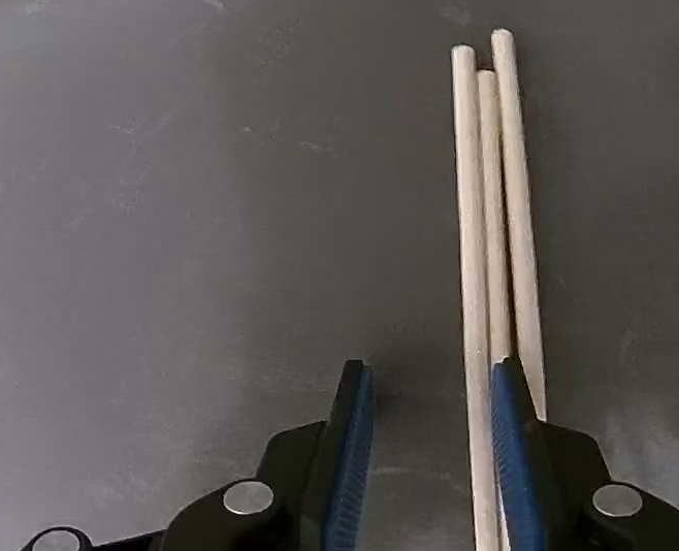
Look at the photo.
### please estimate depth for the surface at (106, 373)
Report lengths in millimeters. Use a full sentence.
Measured from the camera, the surface at (106, 373) is 136 millimeters away.

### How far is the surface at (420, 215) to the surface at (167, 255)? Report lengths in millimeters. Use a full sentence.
The distance from the surface at (420, 215) to the surface at (167, 255) is 57 millimeters.

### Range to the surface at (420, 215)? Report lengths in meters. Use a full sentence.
Seen from the camera, the surface at (420, 215) lies at a depth of 0.138 meters.

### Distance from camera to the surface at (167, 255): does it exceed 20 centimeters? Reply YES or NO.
NO

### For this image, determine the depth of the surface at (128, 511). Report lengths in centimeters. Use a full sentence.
The surface at (128, 511) sits 13.4 centimeters from the camera.

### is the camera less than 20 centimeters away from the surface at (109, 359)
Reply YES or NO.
YES

